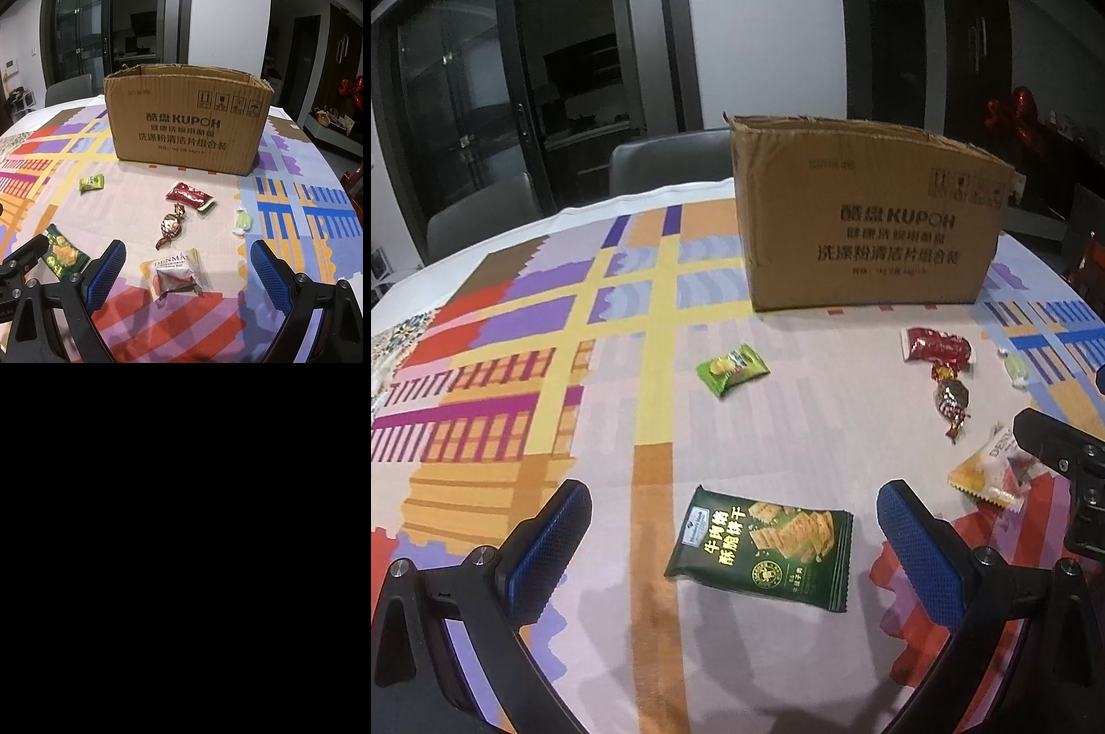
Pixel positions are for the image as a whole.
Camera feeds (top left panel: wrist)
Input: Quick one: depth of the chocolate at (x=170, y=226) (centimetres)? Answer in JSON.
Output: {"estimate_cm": 19.3}
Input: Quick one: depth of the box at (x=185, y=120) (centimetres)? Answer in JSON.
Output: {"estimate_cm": 22.4}
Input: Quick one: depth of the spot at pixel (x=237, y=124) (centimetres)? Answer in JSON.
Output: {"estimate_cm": 21.3}
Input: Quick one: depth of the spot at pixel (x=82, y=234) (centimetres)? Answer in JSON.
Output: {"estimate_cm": 19.5}
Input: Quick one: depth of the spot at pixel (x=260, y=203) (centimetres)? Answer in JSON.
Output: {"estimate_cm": 23.9}
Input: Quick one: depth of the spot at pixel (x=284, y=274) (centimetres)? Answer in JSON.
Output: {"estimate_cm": 6.6}
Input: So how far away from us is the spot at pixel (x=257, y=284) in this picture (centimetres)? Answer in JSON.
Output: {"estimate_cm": 15.3}
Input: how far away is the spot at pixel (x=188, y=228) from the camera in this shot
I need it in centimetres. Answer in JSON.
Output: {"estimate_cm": 20.9}
